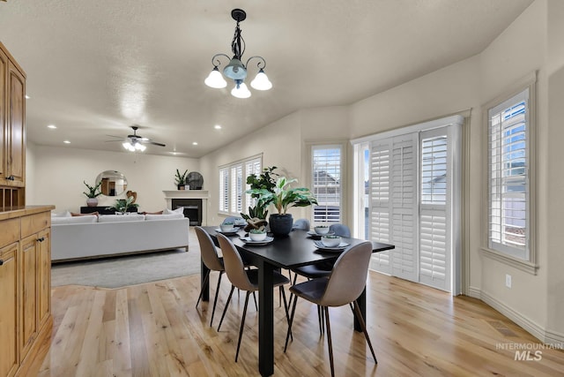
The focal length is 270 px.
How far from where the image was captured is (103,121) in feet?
17.1

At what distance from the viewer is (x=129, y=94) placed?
3.86 m

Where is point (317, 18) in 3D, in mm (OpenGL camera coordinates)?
(298, 1422, -2225)

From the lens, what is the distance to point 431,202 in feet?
10.6

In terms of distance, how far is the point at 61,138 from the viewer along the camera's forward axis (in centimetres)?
668

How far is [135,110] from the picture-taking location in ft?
15.0

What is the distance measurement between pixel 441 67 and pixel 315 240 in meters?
2.59

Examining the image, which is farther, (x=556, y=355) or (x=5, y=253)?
(x=556, y=355)

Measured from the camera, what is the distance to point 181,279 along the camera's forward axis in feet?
11.8

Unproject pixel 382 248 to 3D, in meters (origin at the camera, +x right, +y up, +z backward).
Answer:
(0.73, -0.44, -1.93)

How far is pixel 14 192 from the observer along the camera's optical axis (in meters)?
2.27

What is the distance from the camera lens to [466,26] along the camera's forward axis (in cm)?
236

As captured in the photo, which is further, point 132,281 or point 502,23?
point 132,281

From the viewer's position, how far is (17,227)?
158cm

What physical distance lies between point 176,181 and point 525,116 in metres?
9.33

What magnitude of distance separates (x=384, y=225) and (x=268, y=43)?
2749 mm

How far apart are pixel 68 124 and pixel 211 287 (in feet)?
15.6

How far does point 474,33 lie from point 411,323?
2716 millimetres

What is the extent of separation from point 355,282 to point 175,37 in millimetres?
2602

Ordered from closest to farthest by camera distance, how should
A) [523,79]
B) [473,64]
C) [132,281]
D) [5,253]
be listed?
[5,253]
[523,79]
[473,64]
[132,281]

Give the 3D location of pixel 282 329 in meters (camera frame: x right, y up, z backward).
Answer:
(0.00, -1.19, -2.25)

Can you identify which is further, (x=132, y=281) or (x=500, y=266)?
(x=132, y=281)

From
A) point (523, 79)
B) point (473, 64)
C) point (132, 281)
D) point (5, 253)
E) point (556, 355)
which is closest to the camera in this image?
point (5, 253)
